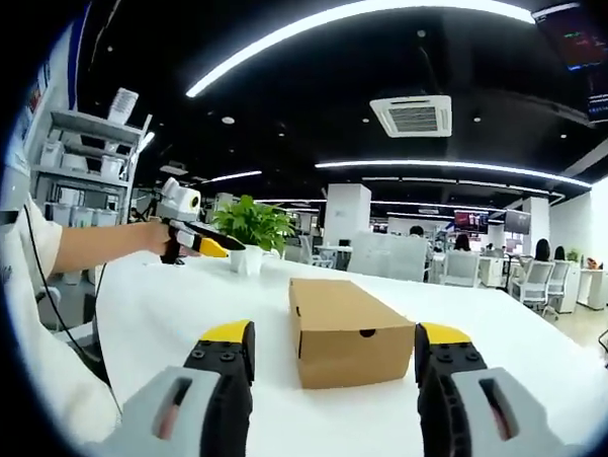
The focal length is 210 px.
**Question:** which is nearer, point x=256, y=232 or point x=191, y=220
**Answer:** point x=191, y=220

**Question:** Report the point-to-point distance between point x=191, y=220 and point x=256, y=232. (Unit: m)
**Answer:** 0.4 m

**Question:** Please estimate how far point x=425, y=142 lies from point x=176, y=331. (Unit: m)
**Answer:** 3.7 m

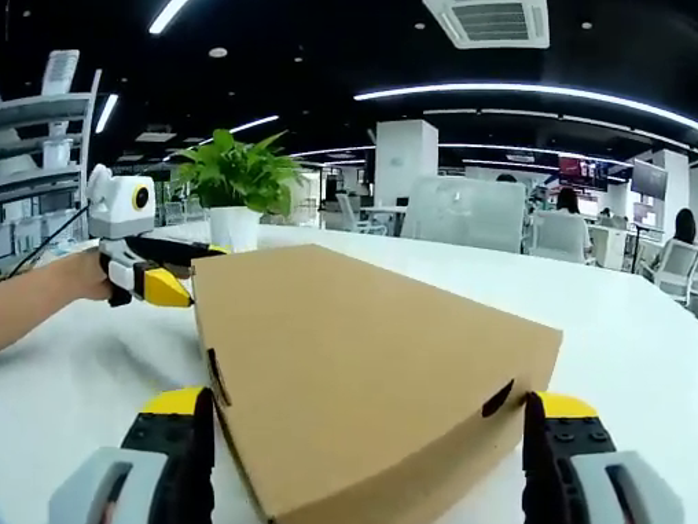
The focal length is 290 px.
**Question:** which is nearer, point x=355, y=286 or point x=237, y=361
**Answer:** point x=237, y=361

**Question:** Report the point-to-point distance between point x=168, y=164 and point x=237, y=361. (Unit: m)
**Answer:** 6.7 m

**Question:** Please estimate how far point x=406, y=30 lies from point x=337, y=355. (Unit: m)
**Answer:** 3.1 m

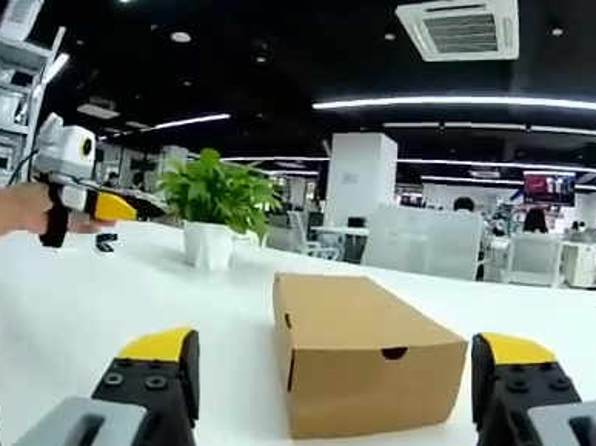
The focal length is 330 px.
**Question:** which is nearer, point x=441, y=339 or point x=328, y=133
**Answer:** point x=441, y=339

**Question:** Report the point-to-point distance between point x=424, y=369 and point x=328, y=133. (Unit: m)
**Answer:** 5.5 m

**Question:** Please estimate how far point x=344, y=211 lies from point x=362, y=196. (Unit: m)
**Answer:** 0.4 m

